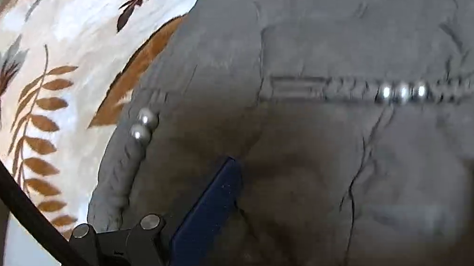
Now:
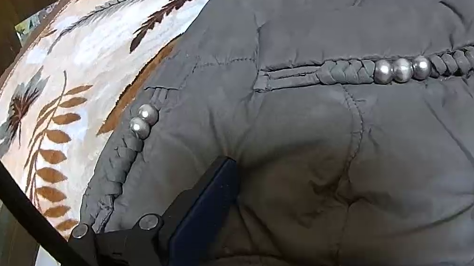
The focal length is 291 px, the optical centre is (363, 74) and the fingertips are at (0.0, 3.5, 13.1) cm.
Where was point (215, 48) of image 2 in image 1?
[217, 50]
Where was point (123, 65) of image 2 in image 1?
[111, 47]
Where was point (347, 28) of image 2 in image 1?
[351, 42]
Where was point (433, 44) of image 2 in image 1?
[431, 70]
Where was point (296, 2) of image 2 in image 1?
[301, 4]
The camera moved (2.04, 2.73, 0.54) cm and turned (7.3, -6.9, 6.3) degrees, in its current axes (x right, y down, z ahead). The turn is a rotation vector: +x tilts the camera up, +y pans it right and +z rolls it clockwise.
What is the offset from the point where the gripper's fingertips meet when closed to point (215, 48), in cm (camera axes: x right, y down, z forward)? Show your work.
In image 1: (217, 50)
Lens distortion: large, but it has little effect on this depth
Corrected for the turn = (217, 50) rotated by (-7.3, 6.9, -6.3) degrees = (259, 101)
Disparity in y = 101 − 48 = 53 px
Pixels from centre = 101 − 74 = 27 px
Depth = (focal length × move down − pixels from centre × move ahead) / disparity = (291 × 2.73 − 27 × 0.54) / 53 = (794.43 − 14.58) / 53 = 779.85 / 53 = 14.7 cm
Right of the camera ≈ -8.3 cm
Down from the camera ≈ -1.5 cm
Offset = (right, down, depth) − fingertips = (-8.3, -1.5, 14.7) − (0.0, 3.5, 13.1) = (-8.3, -5.0, 1.6) cm
Between the fingers? no
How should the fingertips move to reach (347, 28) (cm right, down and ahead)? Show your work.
In image 1: (351, 42)
Lens distortion: small
Corrected for the turn = (351, 42) rotated by (-7.3, 6.9, -6.3) degrees = (385, 79)
Disparity in y = 79 − 28 = 51 px
Pixels from centre = 79 − 74 = 5 px
Depth = (focal length × move down − pixels from centre × move ahead) / disparity = (291 × 2.73 − 5 × 0.54) / 51 = (794.43 − 2.7) / 51 = 791.73 / 51 = 15.5 cm
Right of the camera = (x − centre x) × depth / focal length = (347 − 363) × 15.5 / 291 = -0.9 cm
Down from the camera = (y − centre y) × depth / focal length = (28 − 74) × 15.5 / 291 = -2.5 cm
Offset = (right, down, depth) − fingertips = (-0.9, -2.5, 15.5) − (0.0, 3.5, 13.1) = (-0.9, -6.0, 2.4) cm
Between the fingers? no
